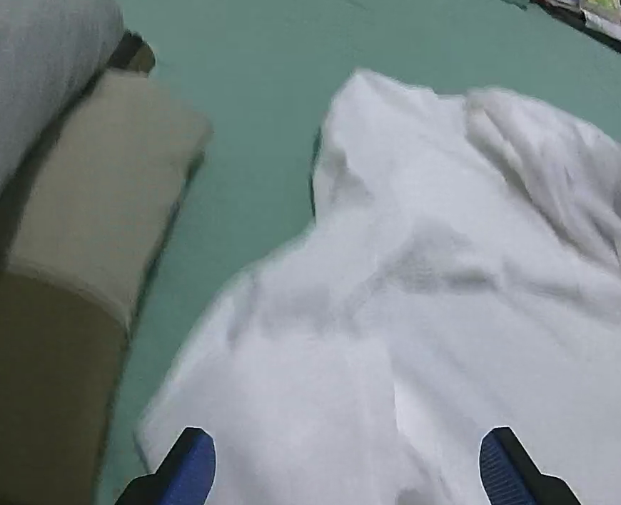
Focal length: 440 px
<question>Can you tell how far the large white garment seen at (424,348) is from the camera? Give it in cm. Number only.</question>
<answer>18.0</answer>
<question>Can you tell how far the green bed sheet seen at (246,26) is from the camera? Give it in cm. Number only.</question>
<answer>37.5</answer>
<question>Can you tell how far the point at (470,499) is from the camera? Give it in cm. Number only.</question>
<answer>13.7</answer>
